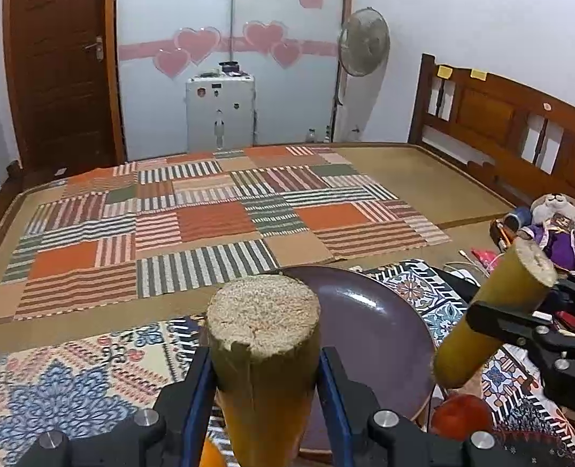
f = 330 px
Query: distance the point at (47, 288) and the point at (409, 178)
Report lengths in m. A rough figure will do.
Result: approx. 1.22 m
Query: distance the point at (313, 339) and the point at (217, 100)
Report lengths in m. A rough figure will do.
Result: approx. 1.71 m
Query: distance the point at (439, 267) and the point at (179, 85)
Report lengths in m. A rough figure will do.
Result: approx. 1.78 m
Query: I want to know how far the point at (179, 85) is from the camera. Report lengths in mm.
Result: approx. 1805 mm
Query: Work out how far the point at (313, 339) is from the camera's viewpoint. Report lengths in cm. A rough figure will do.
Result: approx. 9 cm
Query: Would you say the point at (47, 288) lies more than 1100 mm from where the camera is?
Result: no
